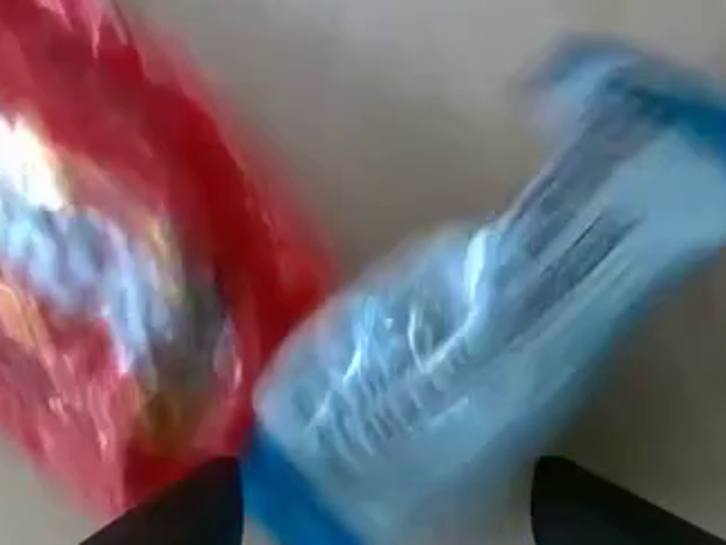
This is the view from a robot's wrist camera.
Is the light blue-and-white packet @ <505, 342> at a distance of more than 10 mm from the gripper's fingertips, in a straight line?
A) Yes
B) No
A) Yes
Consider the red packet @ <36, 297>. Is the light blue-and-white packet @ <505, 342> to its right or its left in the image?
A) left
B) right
B) right
